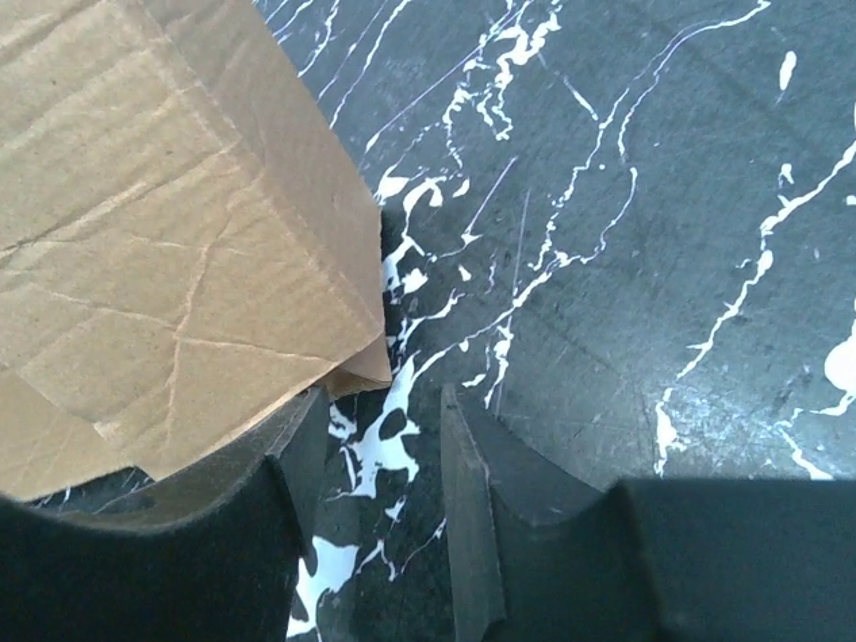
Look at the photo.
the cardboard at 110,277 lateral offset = 2 in to the left
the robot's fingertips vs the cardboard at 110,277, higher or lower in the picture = lower
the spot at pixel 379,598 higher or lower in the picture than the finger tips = lower
